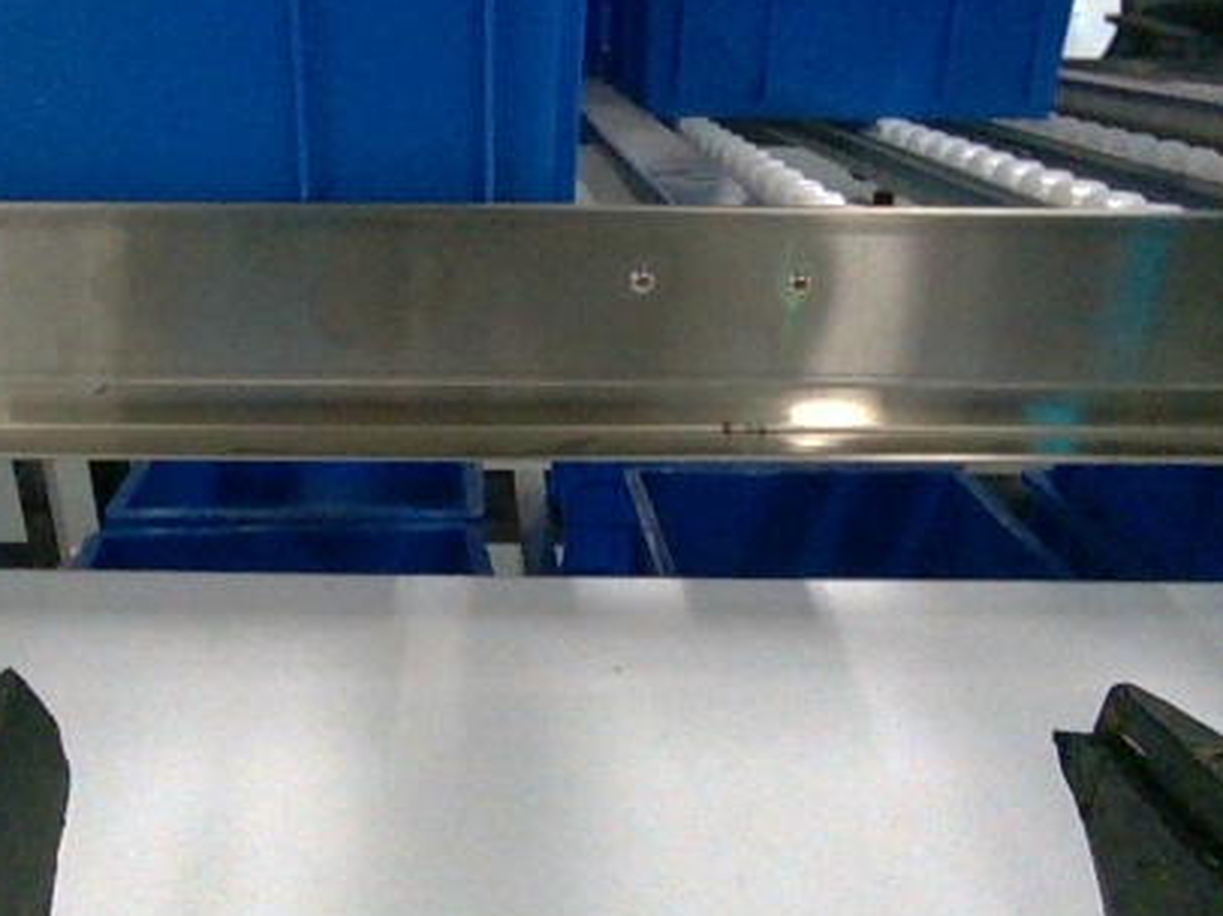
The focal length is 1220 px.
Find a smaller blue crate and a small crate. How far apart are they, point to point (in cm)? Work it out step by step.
Smaller blue crate: pixel (305, 549), depth ~ 109.1 cm
Small crate: pixel (164, 498), depth ~ 119.2 cm
Gap across the image ~ 15.8 cm
Depth gap = 119.2 - 109.1 = 10.1 cm
Straight-line distance = sqrt(gap across the image**2 + depth gap**2) = sqrt(15.8**2 + 10.1**2) = 18.8 cm
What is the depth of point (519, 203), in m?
0.44
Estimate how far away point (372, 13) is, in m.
0.42
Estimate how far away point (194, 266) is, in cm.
43.8
